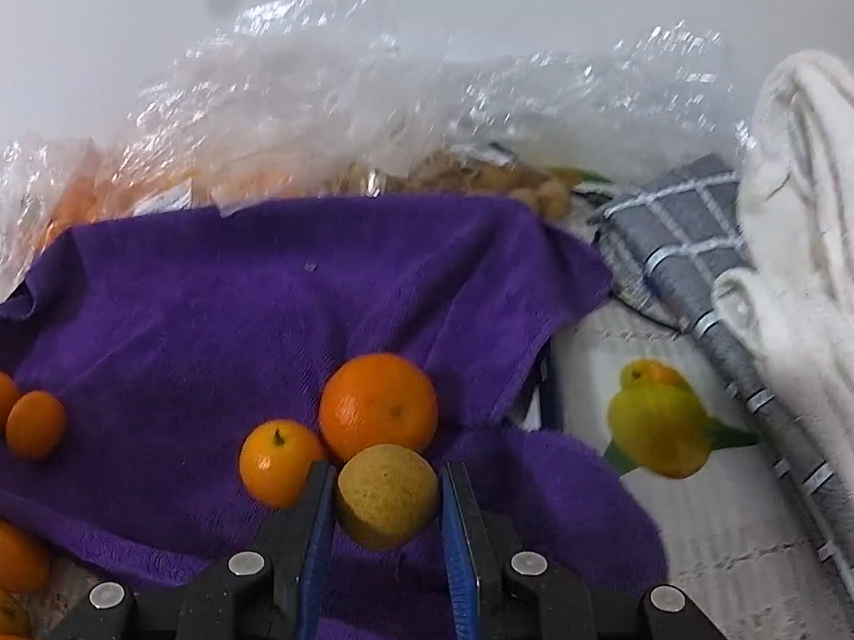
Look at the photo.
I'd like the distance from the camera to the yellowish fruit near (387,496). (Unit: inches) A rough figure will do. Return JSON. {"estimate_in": 4}
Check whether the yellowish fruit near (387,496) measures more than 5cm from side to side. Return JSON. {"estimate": false}
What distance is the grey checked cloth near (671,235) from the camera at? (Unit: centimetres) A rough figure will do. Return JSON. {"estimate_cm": 20}
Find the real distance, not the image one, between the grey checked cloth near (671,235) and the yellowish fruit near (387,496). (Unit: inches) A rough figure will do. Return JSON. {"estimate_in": 8}
